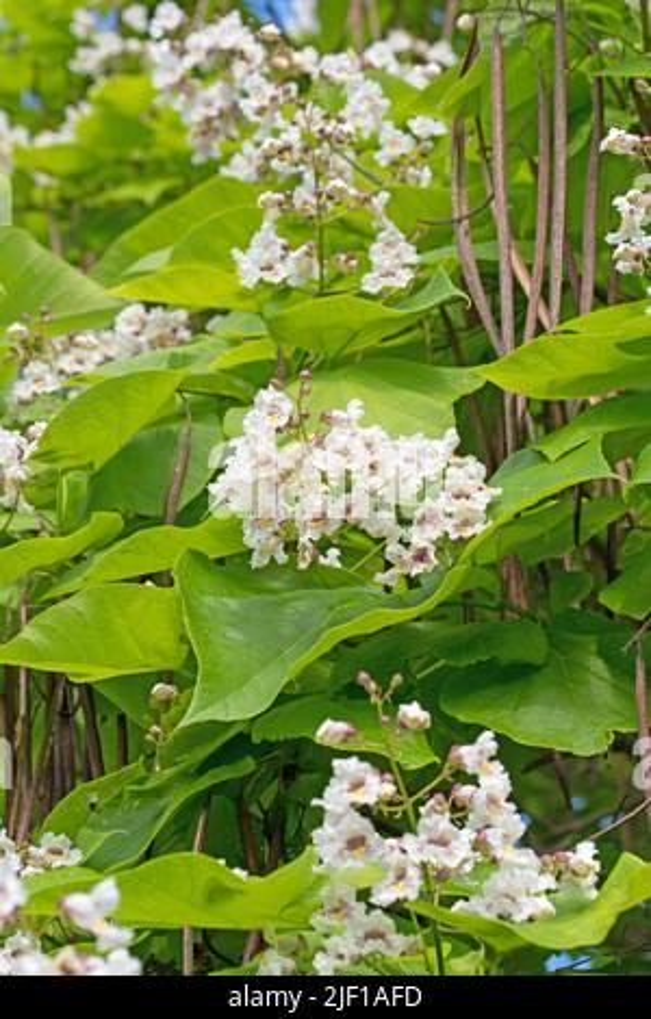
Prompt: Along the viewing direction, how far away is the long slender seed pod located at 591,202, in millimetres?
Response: 2594

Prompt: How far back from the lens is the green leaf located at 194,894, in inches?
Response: 83.0

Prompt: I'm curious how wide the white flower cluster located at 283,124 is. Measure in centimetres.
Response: 27.9

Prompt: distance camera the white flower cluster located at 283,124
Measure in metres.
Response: 2.870

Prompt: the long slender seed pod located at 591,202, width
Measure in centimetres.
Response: 0.9

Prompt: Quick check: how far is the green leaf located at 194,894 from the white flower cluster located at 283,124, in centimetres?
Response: 100.5

